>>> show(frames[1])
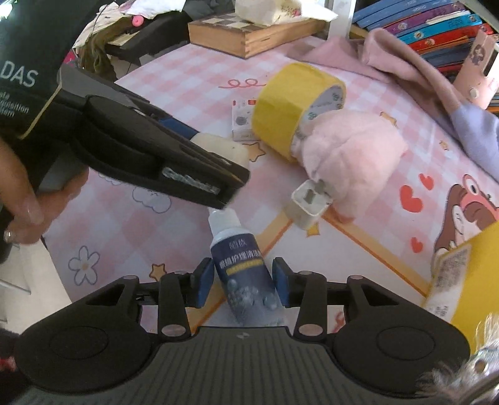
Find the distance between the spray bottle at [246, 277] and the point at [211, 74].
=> 29.7 centimeters
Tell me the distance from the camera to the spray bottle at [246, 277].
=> 12.3 centimeters
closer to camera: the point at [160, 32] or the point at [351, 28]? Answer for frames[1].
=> The point at [351, 28]
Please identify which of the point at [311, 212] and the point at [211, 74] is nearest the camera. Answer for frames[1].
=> The point at [311, 212]
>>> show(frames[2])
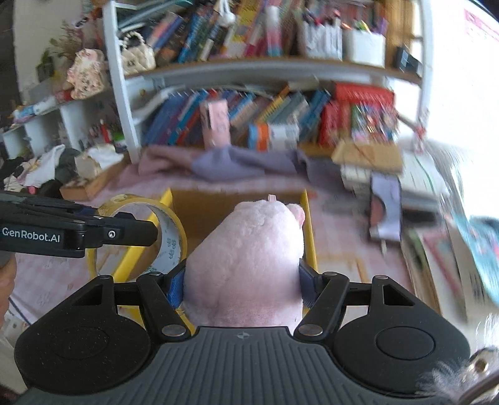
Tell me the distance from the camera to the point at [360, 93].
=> 60.6 centimeters
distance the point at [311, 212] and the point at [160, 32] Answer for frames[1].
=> 53.5 centimeters
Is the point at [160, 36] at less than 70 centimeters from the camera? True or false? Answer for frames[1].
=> True
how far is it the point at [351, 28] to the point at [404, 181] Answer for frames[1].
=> 38.2 centimeters
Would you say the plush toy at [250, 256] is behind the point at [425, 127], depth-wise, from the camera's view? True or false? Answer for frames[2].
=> False
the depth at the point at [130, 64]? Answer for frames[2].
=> 57.2 centimeters
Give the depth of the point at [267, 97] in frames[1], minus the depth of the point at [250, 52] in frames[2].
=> -40.6 centimeters
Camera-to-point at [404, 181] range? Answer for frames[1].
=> 21.0 centimeters
